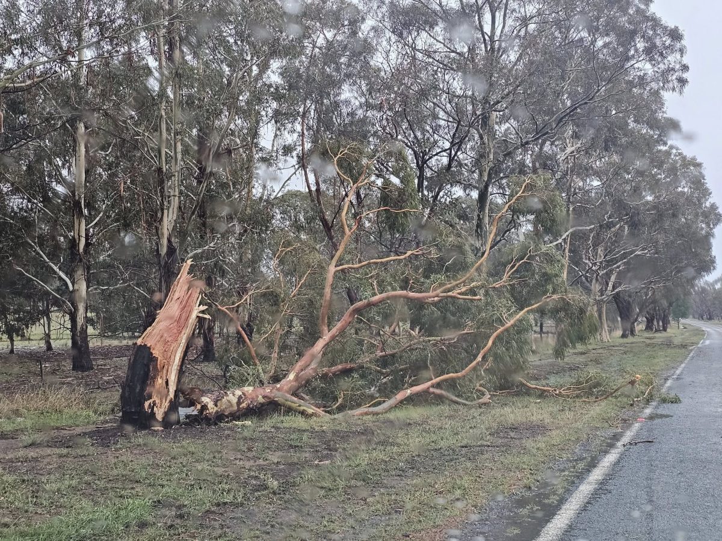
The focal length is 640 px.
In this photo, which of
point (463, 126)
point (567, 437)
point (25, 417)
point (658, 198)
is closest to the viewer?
point (567, 437)

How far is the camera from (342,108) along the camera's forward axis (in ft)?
61.8

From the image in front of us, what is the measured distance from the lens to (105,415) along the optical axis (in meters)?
9.81

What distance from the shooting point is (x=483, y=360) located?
11.6 meters

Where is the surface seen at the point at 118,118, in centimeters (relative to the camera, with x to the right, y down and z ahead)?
(-603, -378, 1602)

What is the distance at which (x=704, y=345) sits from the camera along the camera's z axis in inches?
1227

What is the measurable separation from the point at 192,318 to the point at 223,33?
1023 cm

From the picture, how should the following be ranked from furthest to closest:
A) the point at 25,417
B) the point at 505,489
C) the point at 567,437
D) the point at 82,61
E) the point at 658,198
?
the point at 658,198, the point at 82,61, the point at 25,417, the point at 567,437, the point at 505,489

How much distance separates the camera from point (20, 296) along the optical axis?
2495 cm

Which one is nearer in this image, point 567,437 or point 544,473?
point 544,473

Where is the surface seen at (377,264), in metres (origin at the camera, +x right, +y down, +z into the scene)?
(0.31, -0.12, 11.94)

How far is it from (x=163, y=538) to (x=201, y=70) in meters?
14.0

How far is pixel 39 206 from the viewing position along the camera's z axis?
64.2 ft

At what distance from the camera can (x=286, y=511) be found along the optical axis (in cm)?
468

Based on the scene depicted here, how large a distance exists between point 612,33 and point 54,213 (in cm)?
1788

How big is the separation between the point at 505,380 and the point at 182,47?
11205 millimetres

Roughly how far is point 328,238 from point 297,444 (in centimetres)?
1048

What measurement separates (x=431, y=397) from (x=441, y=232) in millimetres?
4963

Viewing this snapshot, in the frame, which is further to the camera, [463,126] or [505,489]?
[463,126]

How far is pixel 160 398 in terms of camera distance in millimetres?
8055

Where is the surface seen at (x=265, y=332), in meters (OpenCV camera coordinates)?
(-1.68, 1.10, 11.34)

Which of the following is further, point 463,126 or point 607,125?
point 607,125

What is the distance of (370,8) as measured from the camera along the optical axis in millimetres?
19062
